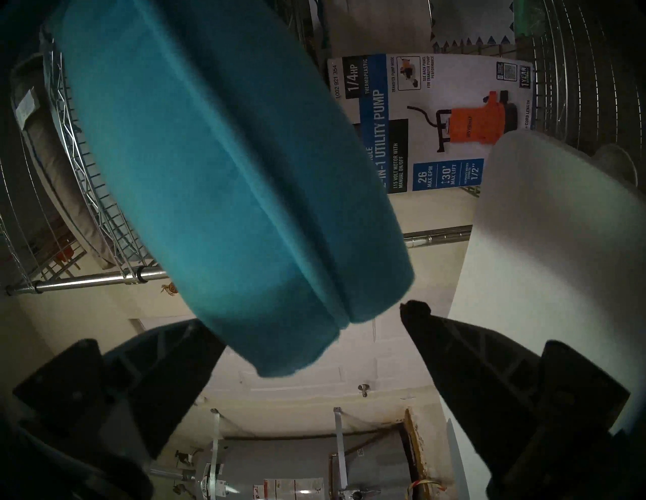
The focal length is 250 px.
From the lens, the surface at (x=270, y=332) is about 88 mm away.
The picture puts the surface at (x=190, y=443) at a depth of 1822 mm.
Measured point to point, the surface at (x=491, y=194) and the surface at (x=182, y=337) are 283 mm apart.
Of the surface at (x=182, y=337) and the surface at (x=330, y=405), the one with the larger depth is the surface at (x=330, y=405).
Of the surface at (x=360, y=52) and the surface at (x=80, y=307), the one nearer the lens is the surface at (x=360, y=52).
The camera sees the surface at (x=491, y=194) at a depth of 235 mm.
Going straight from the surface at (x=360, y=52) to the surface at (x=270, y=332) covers 825 mm.
